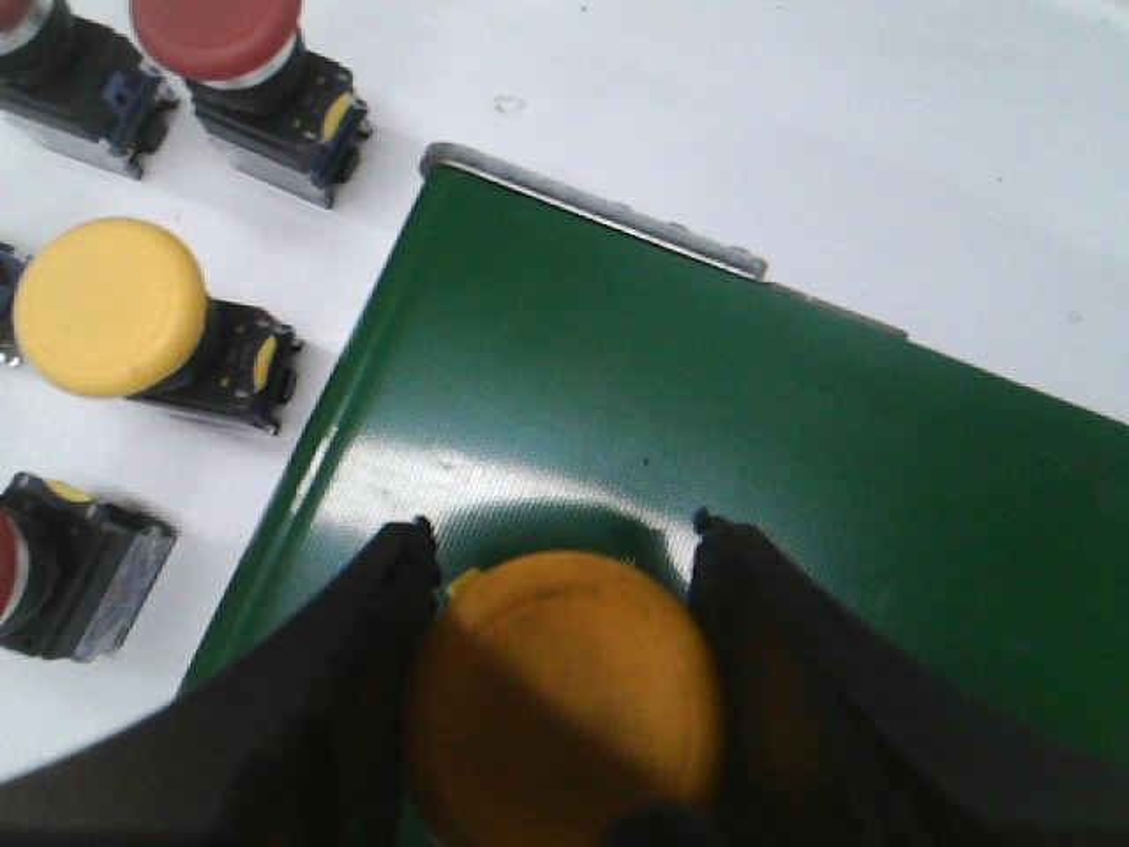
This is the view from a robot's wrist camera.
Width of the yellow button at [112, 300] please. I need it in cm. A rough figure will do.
The breadth of the yellow button at [112, 300] is about 4 centimeters.

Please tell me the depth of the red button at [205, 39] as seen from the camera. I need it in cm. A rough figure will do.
The depth of the red button at [205, 39] is 19 centimeters.

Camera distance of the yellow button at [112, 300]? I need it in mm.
The estimated depth of the yellow button at [112, 300] from the camera is 177 millimeters.

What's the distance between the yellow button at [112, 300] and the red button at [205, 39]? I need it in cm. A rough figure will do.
A string stretched from the yellow button at [112, 300] to the red button at [205, 39] would measure 6 centimeters.

